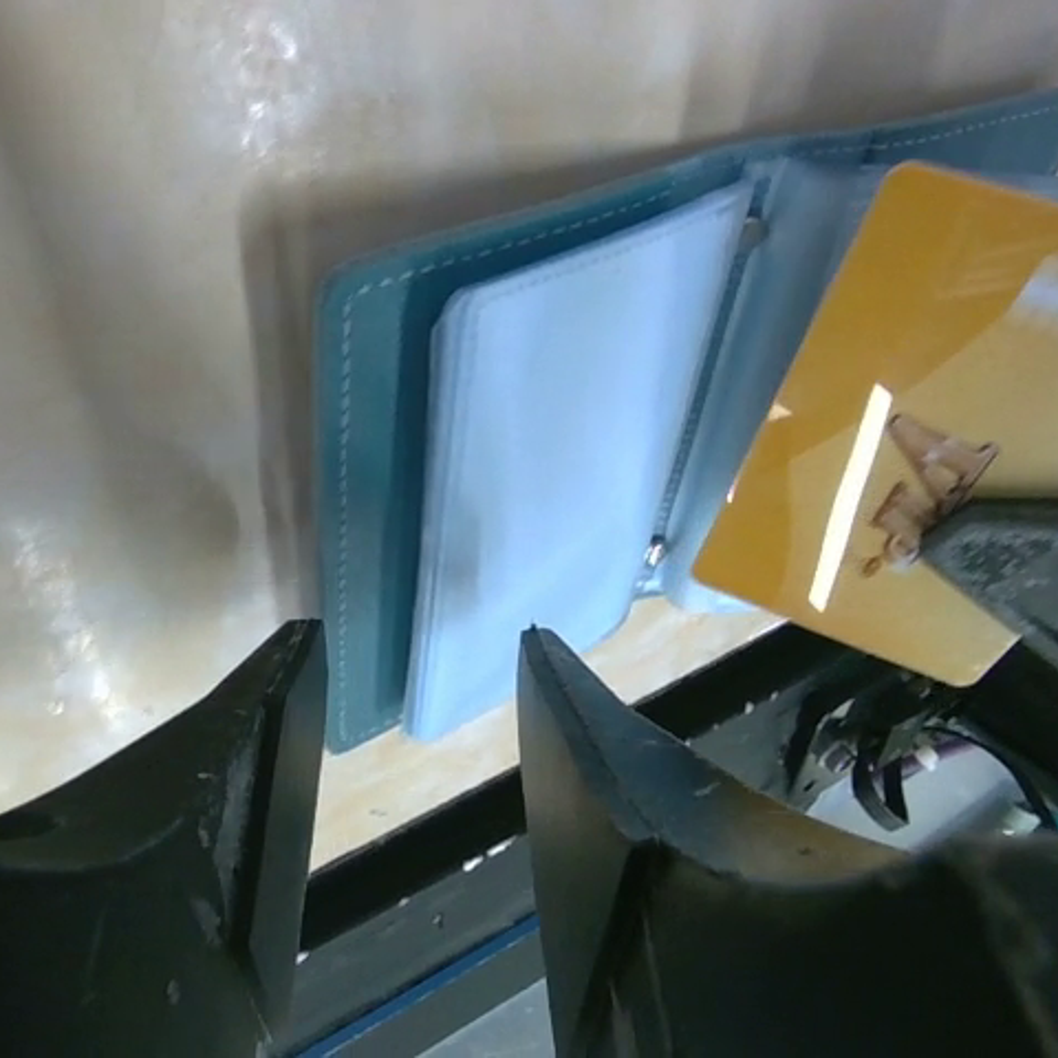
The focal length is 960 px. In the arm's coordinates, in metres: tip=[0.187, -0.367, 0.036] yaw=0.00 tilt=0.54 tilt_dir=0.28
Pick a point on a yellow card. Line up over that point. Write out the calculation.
Yellow card: at (988, 422)
Going straight down, the gripper lands at: (379, 606)
Gap right in the picture ≈ 0.080 m
Gap up in the picture ≈ 0.034 m
Picture right, in the arm's axes = (cos(yaw), sin(yaw)) = (cos(0.00), sin(0.00)) = (1.000, 0.000)
Picture up, in the arm's axes = (-sin(yaw), cos(yaw)) = (0.000, 1.000)
Move = gap right × picture right + gap up × picture up = 0.080 × (1.000, 0.000) + 0.034 × (0.000, 1.000) = (0.080, 0.034) m
New position = tip + move = (0.187, -0.367) + (0.080, 0.034) = (0.267, -0.333) m
Length of the move = √(0.080² + 0.034²) = 0.087 m
Lined up before the move (within 0.02 m)? 0.087 ≥ 0.02, so no
